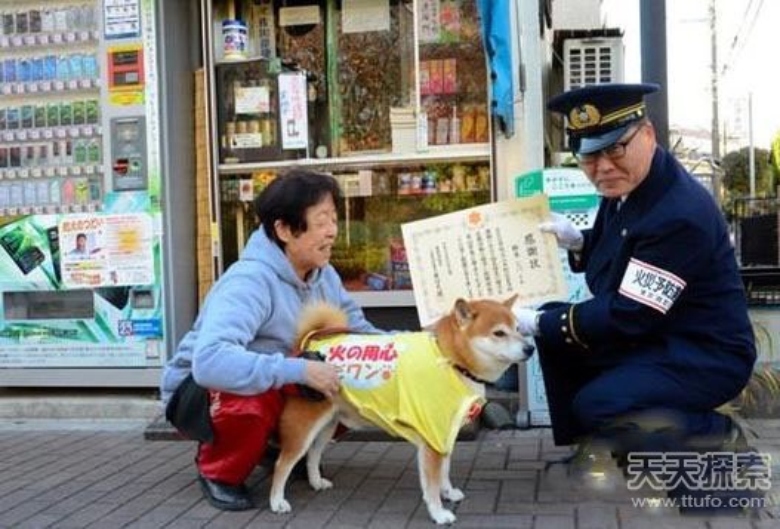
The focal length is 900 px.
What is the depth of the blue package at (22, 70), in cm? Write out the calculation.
Opposite edges: (22, 59), (22, 81)
Real span ≈ 15.6 cm
Span in pixels = 81 - 59 = 22 px
Depth = focal length × real span / span in pixels = 900 × 15.6 / 22 = 638.2 cm
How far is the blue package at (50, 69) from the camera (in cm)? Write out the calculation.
Opposite edges: (50, 56), (49, 80)
Real span ≈ 16.6 cm
Span in pixels = √((50 - 49)² + (80 - 56)²) = 24 px
Depth = focal length × real span / span in pixels = 900 × 16.6 / 24 = 622.5 cm
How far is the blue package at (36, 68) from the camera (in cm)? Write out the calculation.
Opposite edges: (35, 57), (35, 81)
Real span ≈ 16.1 cm
Span in pixels = 81 - 57 = 24 px
Depth = focal length × real span / span in pixels = 900 × 16.1 / 24 = 603.8 cm
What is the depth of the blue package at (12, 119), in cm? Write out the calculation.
Opposite edges: (12, 107), (12, 129)
Real span ≈ 15.2 cm
Span in pixels = 129 - 107 = 22 px
Depth = focal length × real span / span in pixels = 900 × 15.2 / 22 = 621.8 cm
